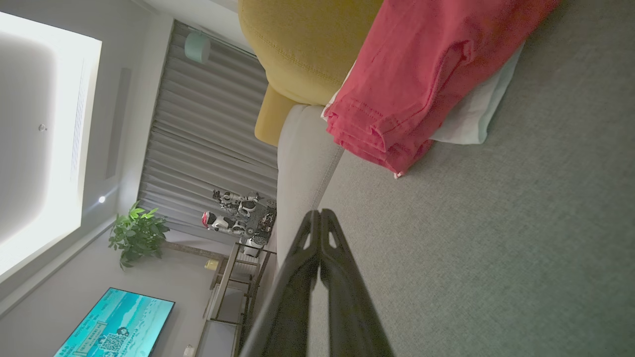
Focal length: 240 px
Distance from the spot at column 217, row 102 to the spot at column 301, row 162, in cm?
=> Around 324.5 cm.
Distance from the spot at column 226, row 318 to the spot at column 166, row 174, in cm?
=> Around 247.3 cm.
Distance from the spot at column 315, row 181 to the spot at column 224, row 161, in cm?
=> Around 350.3 cm.
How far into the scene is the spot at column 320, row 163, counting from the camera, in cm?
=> It's roughly 70.0 cm from the lens.
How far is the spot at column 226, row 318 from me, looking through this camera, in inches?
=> It's about 101.8 in away.
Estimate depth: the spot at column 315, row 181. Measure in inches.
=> Its depth is about 27.6 in.
